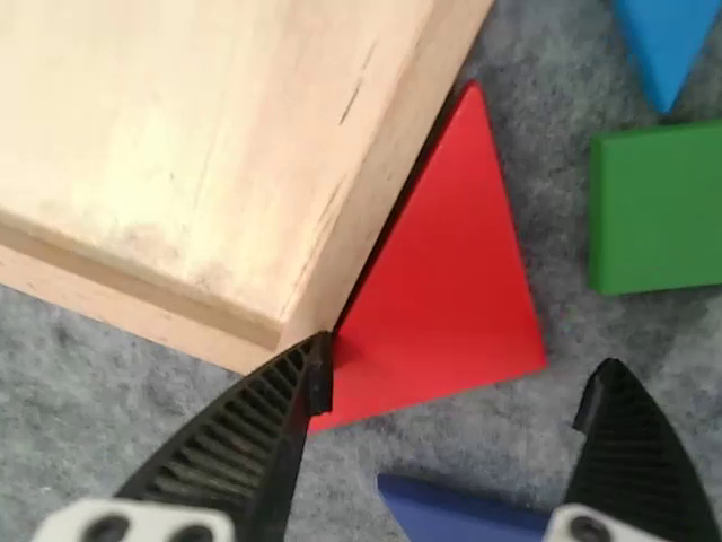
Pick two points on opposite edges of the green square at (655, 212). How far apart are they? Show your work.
Actual span ≈ 3.5 cm
Opposite edges: (655, 129), (655, 289)
Span in the image = 289 − 129 = 160 px
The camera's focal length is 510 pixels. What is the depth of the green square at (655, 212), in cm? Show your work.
Depth = focal length × actual span / span in the image = 510 × 3.5 / 160 = 11.2 cm
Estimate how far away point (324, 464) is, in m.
0.15
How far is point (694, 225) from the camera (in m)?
0.11
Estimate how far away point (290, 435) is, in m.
0.10
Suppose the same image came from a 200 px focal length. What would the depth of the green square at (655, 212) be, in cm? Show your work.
Depth = focal length × actual span / span in the image = 200 × 3.5 / 160 = 4.4 cm
